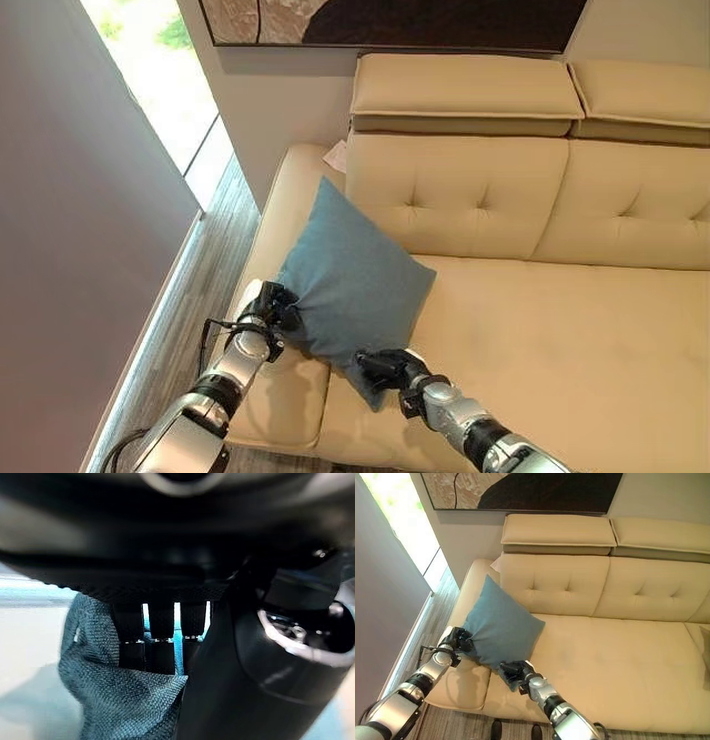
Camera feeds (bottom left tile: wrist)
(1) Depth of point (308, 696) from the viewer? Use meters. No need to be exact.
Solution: Approximately 0.05 meters.
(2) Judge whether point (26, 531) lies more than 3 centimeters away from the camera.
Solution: Yes.
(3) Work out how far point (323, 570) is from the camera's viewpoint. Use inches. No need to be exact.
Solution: About 2 inches.
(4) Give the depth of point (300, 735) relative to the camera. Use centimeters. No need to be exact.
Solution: 6 centimeters.
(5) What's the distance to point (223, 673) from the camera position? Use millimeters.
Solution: It's roughly 61 millimeters from the lens.
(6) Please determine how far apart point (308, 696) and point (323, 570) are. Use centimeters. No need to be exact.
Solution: Around 4 centimeters, point to point.
